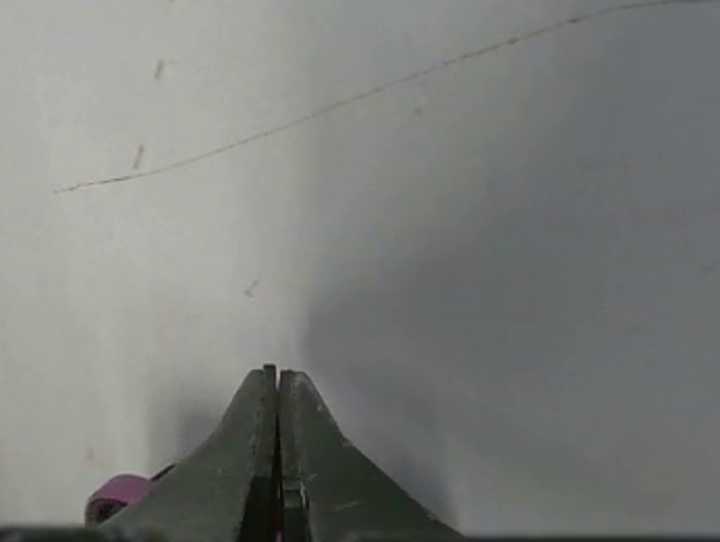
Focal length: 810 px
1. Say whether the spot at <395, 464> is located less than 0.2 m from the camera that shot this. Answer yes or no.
yes
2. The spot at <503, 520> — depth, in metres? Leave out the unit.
0.145
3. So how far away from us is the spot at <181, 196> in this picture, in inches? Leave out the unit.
6.5
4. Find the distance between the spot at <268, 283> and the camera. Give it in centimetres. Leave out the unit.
15.9
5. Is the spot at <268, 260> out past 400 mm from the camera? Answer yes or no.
no
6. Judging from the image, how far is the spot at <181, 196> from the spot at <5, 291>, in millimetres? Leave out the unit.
73
